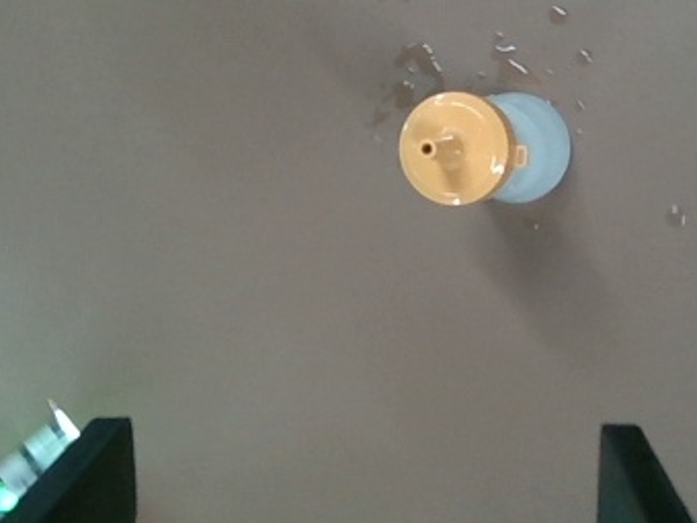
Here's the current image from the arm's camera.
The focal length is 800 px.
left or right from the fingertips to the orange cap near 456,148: right
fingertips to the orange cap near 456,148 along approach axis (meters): 0.197
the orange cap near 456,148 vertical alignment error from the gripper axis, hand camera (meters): 0.038 up
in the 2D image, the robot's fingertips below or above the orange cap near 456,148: below
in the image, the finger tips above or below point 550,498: above
